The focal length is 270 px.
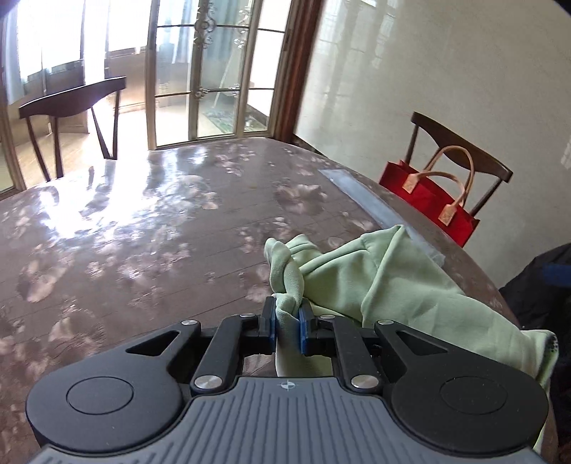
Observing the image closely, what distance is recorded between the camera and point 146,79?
60.63 inches

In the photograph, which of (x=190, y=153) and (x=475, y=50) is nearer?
(x=190, y=153)

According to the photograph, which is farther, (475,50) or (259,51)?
(259,51)

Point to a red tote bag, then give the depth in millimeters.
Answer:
[428, 200], 722 millimeters

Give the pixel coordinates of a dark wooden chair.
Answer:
(460,143)

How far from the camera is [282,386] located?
6.3cm

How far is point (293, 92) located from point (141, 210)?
229.4 centimetres

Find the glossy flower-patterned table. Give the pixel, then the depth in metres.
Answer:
(143,232), 0.290 metres

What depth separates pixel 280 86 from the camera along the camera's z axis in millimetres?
2158

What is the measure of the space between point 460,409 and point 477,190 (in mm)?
1570

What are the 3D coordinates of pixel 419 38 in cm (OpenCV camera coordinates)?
(82.4, -127.2, 114.2)

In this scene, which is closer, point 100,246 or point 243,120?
point 100,246

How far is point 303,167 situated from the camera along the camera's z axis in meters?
0.477

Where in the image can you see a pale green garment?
[393, 282]

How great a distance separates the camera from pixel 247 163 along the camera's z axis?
45.3 cm

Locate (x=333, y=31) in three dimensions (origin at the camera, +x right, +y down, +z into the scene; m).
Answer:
(0.383, -1.724, 1.651)

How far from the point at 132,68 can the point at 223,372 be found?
10.738 ft

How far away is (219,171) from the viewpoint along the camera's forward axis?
0.421m

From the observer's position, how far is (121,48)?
196.9cm

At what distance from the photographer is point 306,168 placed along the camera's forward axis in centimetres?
47.5

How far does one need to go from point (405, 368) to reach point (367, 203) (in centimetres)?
38.6
